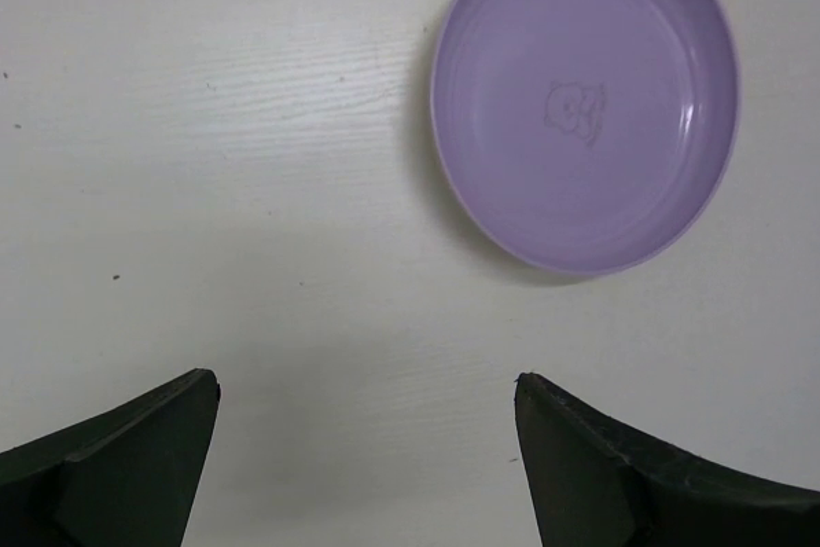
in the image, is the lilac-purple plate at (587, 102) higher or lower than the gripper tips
higher
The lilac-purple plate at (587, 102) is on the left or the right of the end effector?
right
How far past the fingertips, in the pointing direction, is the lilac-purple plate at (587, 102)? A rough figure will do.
about 241 mm
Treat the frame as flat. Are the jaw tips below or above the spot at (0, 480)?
above
